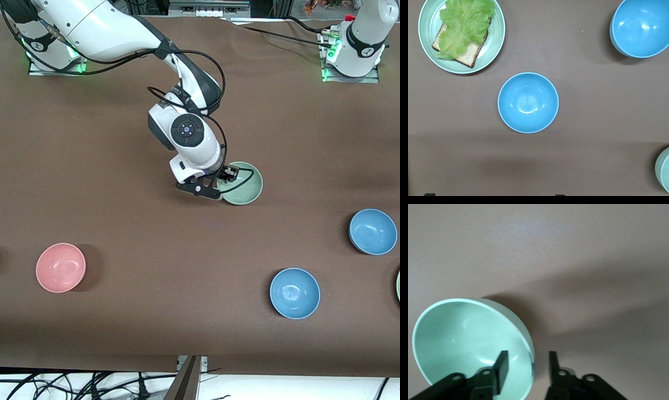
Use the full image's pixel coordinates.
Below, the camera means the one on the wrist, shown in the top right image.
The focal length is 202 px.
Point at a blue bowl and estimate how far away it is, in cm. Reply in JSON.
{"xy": [528, 103], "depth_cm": 48.9}
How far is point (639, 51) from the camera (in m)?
0.454
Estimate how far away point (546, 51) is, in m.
0.481
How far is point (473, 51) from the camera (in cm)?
47.1
